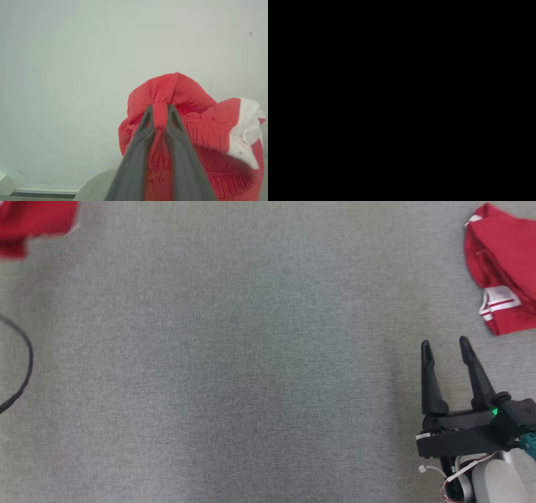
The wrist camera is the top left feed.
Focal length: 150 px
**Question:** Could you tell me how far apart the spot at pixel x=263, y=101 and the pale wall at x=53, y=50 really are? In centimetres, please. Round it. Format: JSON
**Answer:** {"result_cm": 53}

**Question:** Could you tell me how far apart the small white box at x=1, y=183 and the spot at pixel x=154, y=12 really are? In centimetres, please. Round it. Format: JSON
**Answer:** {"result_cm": 86}

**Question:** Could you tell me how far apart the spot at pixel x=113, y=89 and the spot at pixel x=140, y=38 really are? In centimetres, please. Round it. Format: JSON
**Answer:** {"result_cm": 14}

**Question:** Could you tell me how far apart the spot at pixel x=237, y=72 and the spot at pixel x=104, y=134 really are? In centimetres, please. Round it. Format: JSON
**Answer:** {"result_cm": 39}

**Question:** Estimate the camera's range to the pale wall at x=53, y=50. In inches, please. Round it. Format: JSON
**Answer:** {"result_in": 15}

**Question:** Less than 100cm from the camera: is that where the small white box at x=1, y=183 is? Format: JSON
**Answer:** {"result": true}

